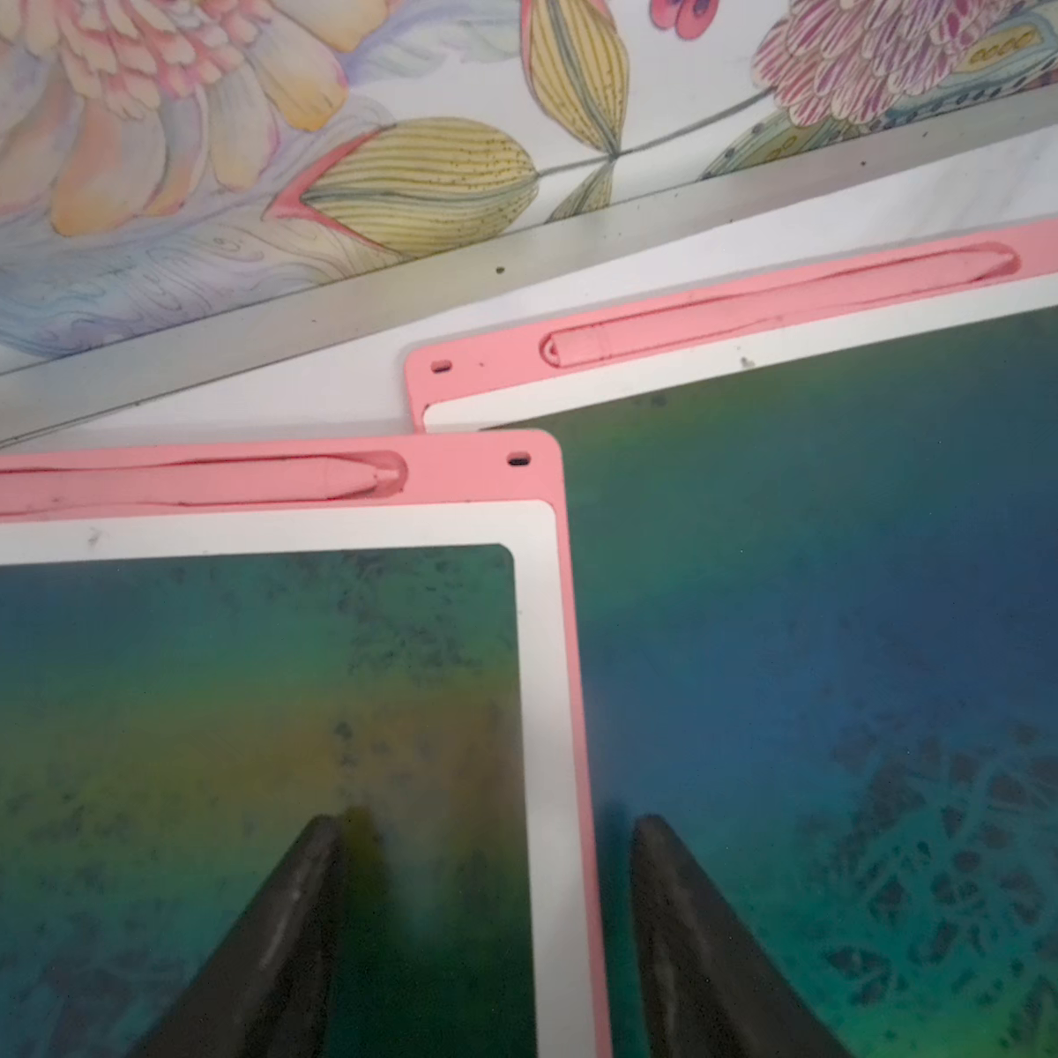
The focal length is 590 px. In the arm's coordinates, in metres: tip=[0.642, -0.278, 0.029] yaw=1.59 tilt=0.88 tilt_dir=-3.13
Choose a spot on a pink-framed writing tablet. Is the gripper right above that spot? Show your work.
Pink-framed writing tablet: pixel (354, 575)
Spot straight below the gripper: (492, 848)
Error right in the image ~ -0.028 m
Error up in the image ~ 0.047 m
Image right, in the arm's axes = (cos(yaw), sin(yaw)) = (cos(1.59), sin(1.59)) = (-0.019, 1.000)
Image up, in the arm's axes = (-sin(yaw), cos(yaw)) = (-1.000, -0.019)
Move = error right * image right + error up * image up = -0.028 * (-0.019, 1.000) + 0.047 * (-1.000, -0.019) = (-0.046, -0.029) m
Target = tip + move = (0.642, -0.278) + (-0.046, -0.029) = (0.596, -0.307) m
Distance to move = sqrt((-0.046)**2 + (-0.029)**2) = 0.054 m
Lined up (within 0.02 m)? 0.054 >= 0.02, so no
